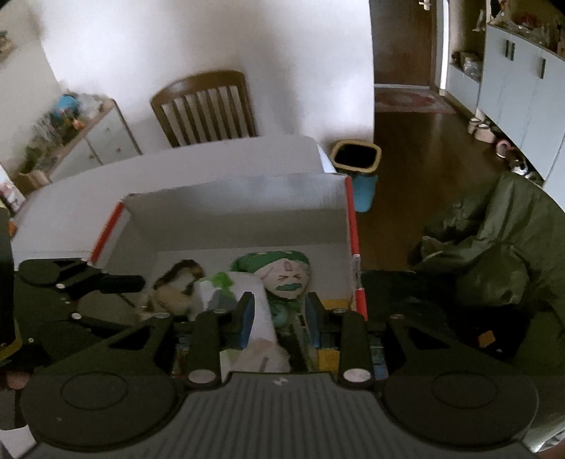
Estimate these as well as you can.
Depth ordering question: point (310, 232) in front of point (149, 171) relative to the camera? Reply YES or NO.
YES.
Find which of point (82, 184) and point (236, 183) lies farther from the camera.
Point (82, 184).
More than 20 cm between the camera and point (508, 268)? Reply YES or NO.
YES.
If I'm looking through this camera, how far away is point (265, 278)?
25.2 cm.
Give me the depth of point (424, 99).
208.9 cm.
Give me the direct distance from point (236, 183) to point (424, 99).
270.5 cm.
